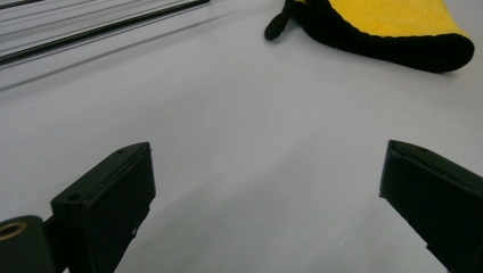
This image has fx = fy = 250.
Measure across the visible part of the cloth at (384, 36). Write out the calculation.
Real span ≈ 15.5 cm
Opposite edges: (264, 36), (467, 36)
Span in the image = 467 − 264 = 203 px
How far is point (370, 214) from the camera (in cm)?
13.2
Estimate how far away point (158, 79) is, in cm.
17.2
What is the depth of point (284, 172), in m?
0.141
